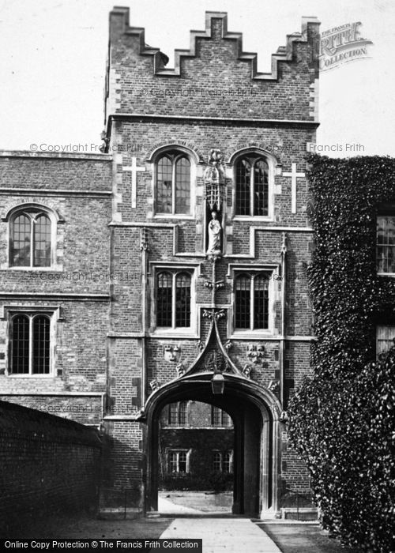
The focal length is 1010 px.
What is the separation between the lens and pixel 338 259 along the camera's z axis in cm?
2972

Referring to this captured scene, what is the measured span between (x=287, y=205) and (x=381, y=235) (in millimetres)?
2991

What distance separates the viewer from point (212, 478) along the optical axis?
55.6 m

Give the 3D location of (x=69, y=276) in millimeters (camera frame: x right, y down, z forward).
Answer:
(-3766, -12, 29891)

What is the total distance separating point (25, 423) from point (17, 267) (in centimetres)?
1214

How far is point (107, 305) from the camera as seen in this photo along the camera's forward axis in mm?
29844

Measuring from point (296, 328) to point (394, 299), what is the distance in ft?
9.85

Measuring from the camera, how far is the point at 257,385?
2977cm

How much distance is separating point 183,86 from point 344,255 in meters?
7.03

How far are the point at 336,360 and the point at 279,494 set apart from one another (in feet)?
13.8

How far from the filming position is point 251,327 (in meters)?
30.1

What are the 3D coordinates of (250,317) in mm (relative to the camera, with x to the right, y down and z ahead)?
(1584, 1209, 30078)

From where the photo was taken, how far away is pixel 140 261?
2994 cm

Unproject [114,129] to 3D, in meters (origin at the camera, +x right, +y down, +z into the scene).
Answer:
(-2.49, -4.38, 30.27)

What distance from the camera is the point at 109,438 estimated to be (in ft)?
95.9

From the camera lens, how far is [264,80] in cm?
3081

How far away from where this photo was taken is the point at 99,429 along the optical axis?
29.2 meters

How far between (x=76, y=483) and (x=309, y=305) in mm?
9500
